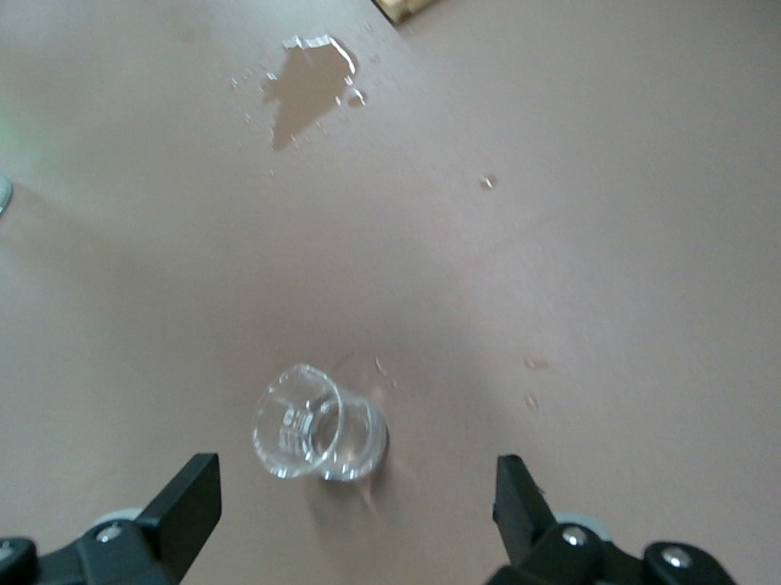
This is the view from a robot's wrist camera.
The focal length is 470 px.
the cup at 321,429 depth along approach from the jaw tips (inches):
4.1
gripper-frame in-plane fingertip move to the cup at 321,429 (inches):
left: 1.2, then down: 1.2
